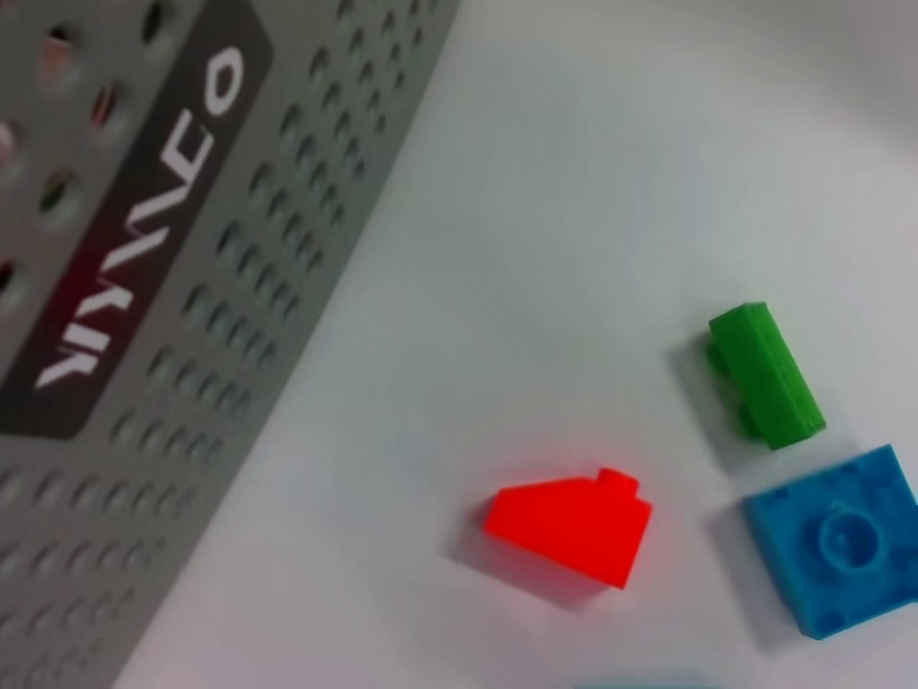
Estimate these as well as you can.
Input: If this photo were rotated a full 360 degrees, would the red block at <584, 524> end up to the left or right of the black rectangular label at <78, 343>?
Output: right
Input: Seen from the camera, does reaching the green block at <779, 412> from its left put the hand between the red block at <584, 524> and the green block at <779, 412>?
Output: yes
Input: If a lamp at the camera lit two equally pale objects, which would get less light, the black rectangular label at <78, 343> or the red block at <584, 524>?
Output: the red block
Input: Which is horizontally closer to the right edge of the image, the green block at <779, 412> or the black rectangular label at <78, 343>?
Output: the green block
